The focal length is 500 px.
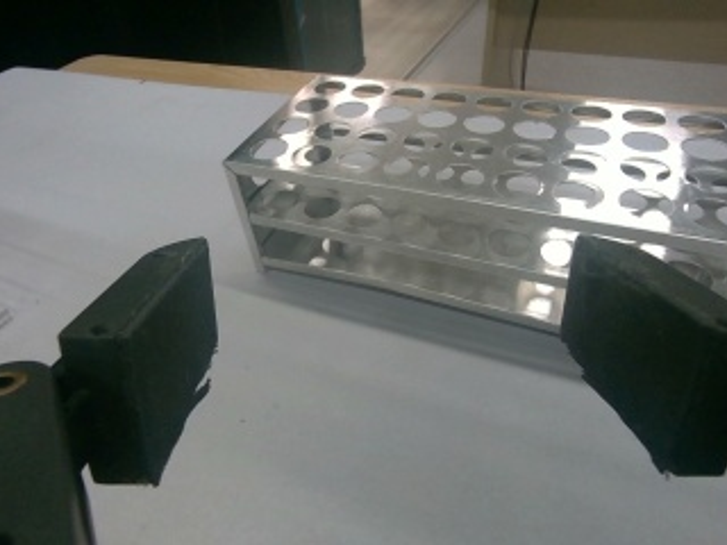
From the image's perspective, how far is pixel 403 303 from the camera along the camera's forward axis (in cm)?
25.7

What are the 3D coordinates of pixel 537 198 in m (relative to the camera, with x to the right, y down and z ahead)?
(0.067, -0.029, 0.193)

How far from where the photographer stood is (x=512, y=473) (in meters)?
0.188

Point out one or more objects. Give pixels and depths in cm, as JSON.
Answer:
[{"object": "metal rack", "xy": [557, 171], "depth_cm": 20.5}]

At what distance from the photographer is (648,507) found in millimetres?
176

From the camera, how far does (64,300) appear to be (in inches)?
10.89

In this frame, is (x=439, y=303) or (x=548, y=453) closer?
(x=548, y=453)

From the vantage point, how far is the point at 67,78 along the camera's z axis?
0.542 m

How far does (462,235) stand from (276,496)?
12.8 centimetres

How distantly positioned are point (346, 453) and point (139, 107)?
0.410m

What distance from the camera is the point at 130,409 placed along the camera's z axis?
6.8 centimetres

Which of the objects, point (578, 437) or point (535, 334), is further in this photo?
point (535, 334)

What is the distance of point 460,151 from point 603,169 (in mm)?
60

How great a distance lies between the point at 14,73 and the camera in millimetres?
563

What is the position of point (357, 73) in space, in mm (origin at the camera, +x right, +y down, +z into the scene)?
(-25, -840, 2083)

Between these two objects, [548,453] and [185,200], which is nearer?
[548,453]

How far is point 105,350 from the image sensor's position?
0.065m

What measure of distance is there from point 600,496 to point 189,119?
0.417 meters
